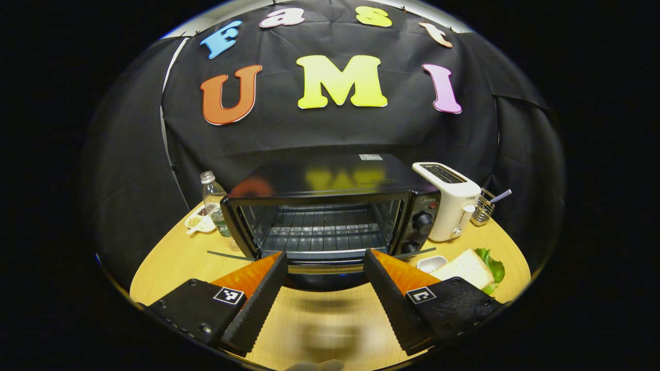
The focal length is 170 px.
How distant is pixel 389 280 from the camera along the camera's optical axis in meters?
0.089

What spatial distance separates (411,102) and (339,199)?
60.8cm

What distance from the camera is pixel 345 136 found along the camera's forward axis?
0.575 metres

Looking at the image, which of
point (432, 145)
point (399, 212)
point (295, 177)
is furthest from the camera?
point (432, 145)

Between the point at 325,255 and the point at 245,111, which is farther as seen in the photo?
the point at 245,111

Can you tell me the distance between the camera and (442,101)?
486mm

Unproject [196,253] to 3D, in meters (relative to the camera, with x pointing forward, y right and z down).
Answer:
(0.296, -0.344, 0.189)

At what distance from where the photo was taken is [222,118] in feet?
1.677

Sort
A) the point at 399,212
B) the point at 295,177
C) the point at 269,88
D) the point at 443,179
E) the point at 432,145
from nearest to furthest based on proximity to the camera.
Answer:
the point at 399,212 < the point at 295,177 < the point at 443,179 < the point at 269,88 < the point at 432,145

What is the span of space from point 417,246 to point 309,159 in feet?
0.957

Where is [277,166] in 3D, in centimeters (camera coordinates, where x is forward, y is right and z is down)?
(31.6, -10.1, -5.2)

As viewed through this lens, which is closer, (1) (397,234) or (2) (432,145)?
(1) (397,234)

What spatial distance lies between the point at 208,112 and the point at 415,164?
2.639 ft

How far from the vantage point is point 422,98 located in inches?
19.56

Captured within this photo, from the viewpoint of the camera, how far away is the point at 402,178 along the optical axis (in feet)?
0.755

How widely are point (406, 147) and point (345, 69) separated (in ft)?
1.408

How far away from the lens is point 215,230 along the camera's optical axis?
15.26 inches

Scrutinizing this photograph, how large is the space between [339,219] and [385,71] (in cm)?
66.4

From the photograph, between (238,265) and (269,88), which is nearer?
(238,265)

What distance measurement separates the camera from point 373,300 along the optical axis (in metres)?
0.212

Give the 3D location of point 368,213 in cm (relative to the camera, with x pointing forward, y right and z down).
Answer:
(37.7, 9.7, 6.3)

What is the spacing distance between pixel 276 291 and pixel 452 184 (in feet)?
1.189

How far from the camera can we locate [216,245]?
1.093ft
